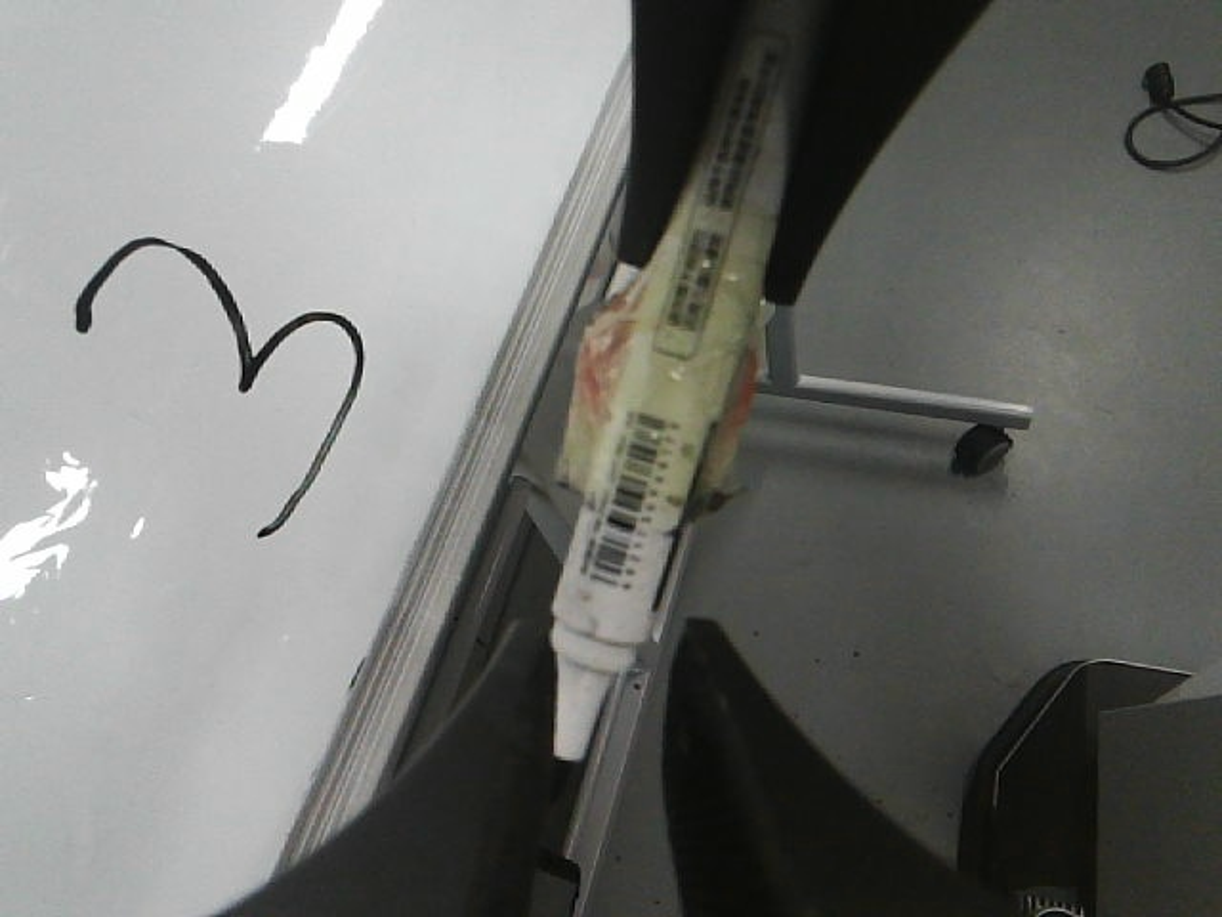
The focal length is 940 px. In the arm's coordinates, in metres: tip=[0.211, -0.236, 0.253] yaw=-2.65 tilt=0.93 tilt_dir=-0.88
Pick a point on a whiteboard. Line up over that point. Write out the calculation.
Whiteboard: pixel (180, 648)
Going straight down, the gripper lands at: (609, 688)
Offset right in the image ≈ -0.138 m
Offset up in the image ≈ 0.045 m
Image right, in the arm's axes = (cos(yaw), sin(yaw)) = (cos(-2.65), sin(-2.65)) = (-0.882, -0.472)
Image up, in the arm's axes = (-sin(yaw), cos(yaw)) = (0.472, -0.882)
Move = offset right · image right + offset up · image up = -0.138 · (-0.882, -0.472) + 0.045 · (0.472, -0.882) = (0.143, 0.025) m
Target = tip + move = (0.211, -0.236) + (0.143, 0.025) = (0.354, -0.211) m
Distance to move = √(0.143² + 0.025²) = 0.145 m
Lined up before the move (within 0.02 m)? 0.145 ≥ 0.02, so no
